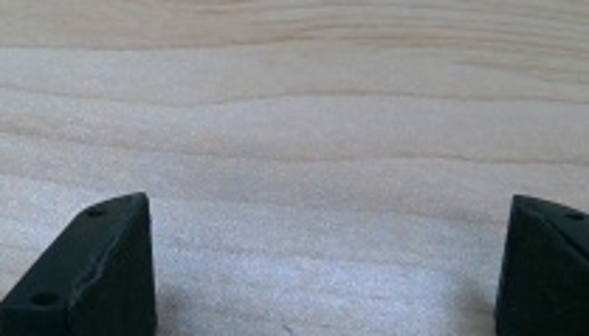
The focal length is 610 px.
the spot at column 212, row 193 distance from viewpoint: 11.8 centimeters
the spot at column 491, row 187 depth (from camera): 12.1 centimeters
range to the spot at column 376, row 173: 12.2 centimeters
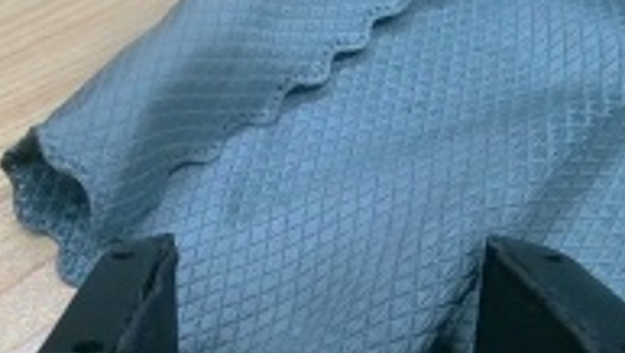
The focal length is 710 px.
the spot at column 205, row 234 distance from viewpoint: 10.6 centimeters
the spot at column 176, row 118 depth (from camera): 12.2 centimeters
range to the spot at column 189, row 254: 10.3 centimeters
